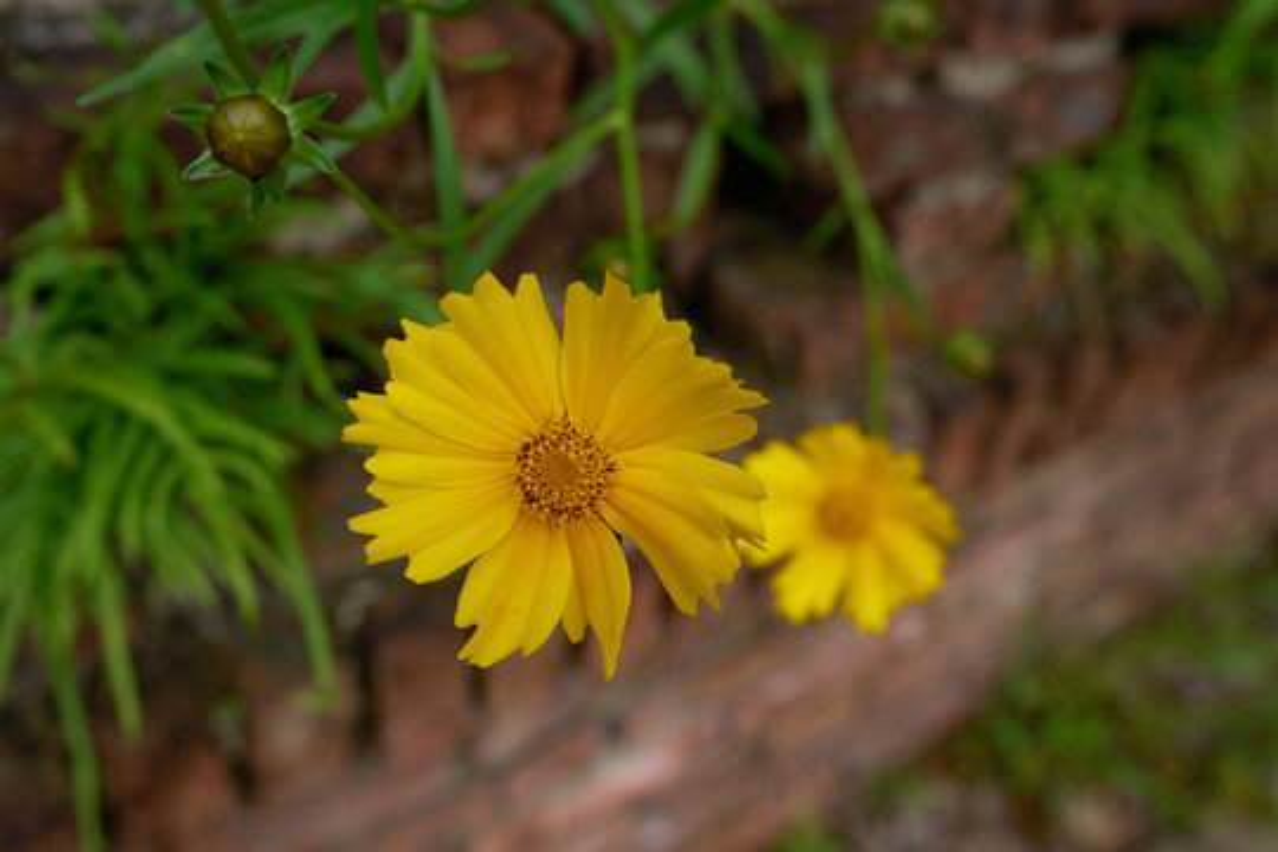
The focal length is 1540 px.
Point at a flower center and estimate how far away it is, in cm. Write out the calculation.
Pixel: (562, 472)
Endpoints: (557, 422), (569, 519)
Apparent size = sqrt((569 - 557)^2 + (519 - 422)^2) = 98 px
Real size: about 1.2 cm
Distance from the camera = focal length * real size / apparent size = 1540 * 1.2 / 98 = 18.9 cm
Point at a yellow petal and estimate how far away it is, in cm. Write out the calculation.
Pixel: (427, 519)
Endpoints: (353, 531), (510, 491)
Apparent size = sqrt((510 - 353)^2 + (531 - 491)^2) = 162 px
Real size: about 1.9 cm
Distance from the camera = focal length * real size / apparent size = 1540 * 1.9 / 162 = 18.1 cm
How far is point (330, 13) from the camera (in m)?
0.216
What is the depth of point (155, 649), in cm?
28.7
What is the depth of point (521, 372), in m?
0.188
